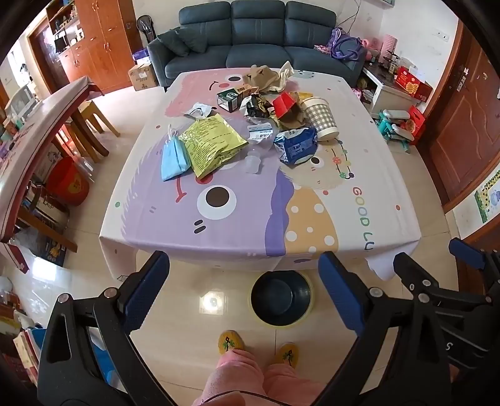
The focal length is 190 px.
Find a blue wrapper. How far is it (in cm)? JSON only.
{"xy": [296, 146], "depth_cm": 34.0}
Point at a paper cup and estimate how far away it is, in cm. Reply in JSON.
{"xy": [316, 109], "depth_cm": 35.2}
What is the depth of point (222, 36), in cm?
172.9
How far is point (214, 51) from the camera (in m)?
1.585
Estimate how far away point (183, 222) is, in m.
0.299
